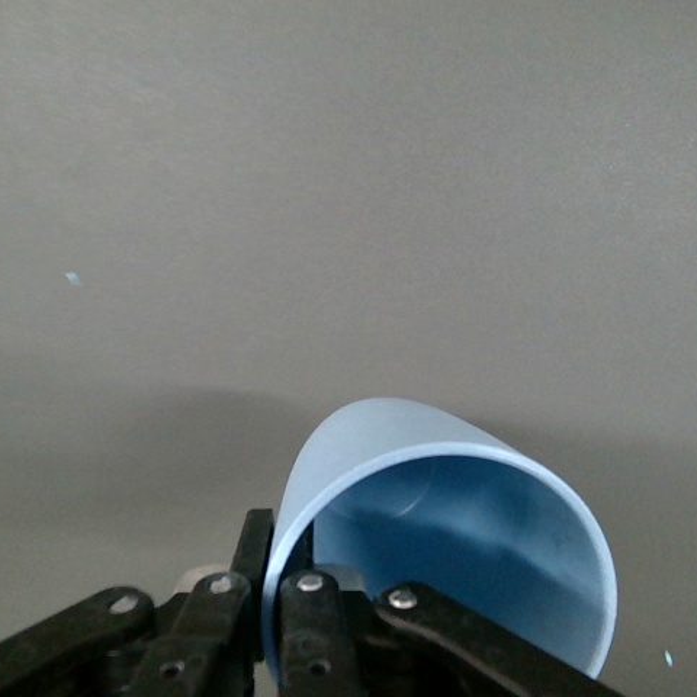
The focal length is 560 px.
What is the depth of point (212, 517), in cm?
31.8
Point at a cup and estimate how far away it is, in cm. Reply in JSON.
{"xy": [458, 510], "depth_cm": 20.4}
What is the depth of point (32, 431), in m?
0.309
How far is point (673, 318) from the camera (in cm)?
30.3
